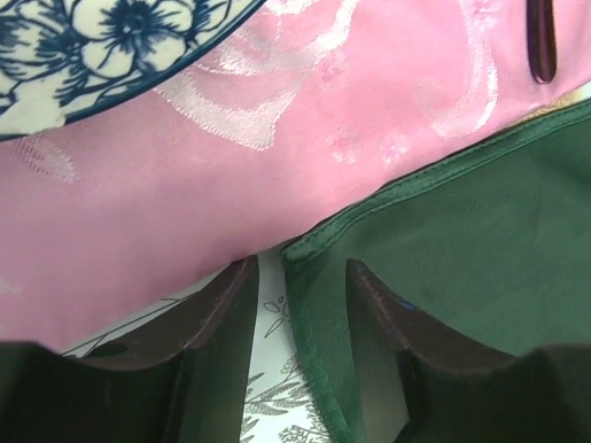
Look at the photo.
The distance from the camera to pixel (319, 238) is 6.2in.
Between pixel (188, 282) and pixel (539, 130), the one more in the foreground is pixel (188, 282).
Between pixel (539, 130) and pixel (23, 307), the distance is 7.4in.
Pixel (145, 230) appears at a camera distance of 4.9in.
